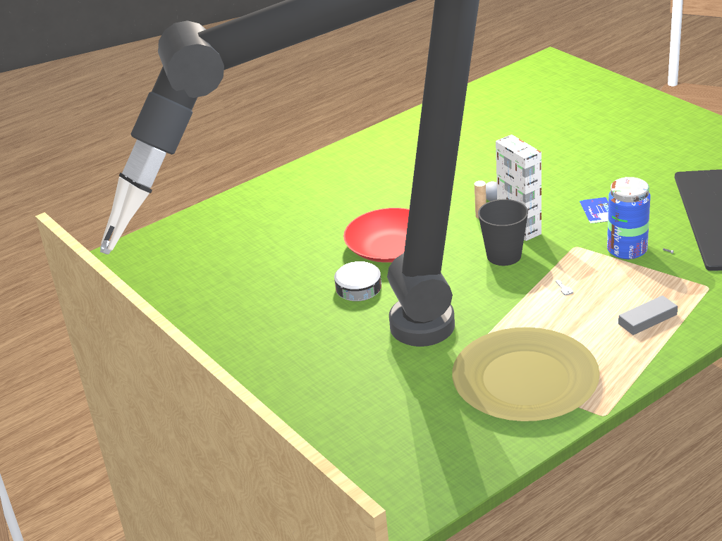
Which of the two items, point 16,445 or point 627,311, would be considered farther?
point 16,445

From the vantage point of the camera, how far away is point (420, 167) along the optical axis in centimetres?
197.2

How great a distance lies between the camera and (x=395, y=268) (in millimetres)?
2116

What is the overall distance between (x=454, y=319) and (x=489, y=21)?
129.38 inches

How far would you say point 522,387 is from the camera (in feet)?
6.587

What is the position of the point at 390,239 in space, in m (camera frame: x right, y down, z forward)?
(0.057, -0.060, 2.399)

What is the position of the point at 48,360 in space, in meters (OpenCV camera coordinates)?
(-0.898, 0.258, 3.546)

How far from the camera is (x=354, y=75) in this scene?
4896 millimetres

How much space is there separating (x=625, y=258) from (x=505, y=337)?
12.91 inches

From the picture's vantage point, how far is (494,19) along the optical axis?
5.223 metres

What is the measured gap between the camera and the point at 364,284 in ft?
7.320

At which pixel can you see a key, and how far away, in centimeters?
[564,288], 222.2 centimeters

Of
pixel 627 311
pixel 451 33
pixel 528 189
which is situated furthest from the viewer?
pixel 528 189

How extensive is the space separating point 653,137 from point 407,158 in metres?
0.527

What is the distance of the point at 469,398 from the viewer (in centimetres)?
198.2

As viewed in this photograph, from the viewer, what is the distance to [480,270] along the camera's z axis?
90.35 inches

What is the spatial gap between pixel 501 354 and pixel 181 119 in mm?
664

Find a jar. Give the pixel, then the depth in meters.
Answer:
(628, 218), 2.225 meters

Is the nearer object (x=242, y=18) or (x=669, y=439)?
(x=242, y=18)
